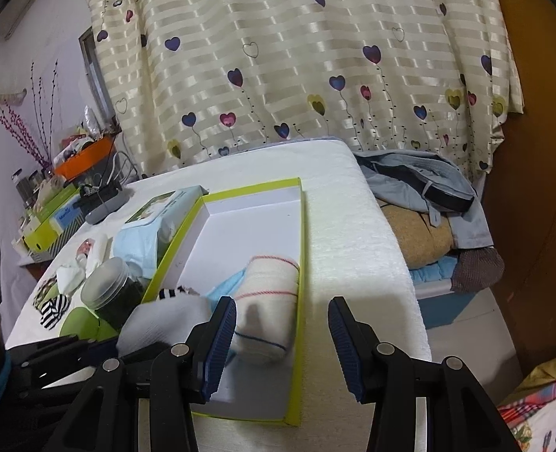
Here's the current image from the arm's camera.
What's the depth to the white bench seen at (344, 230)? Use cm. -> 26.4
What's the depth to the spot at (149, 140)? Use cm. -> 67.4
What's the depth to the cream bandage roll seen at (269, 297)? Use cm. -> 15.9
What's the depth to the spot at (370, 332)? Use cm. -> 8.5
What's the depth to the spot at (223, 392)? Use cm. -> 14.6
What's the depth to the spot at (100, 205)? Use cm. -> 50.7
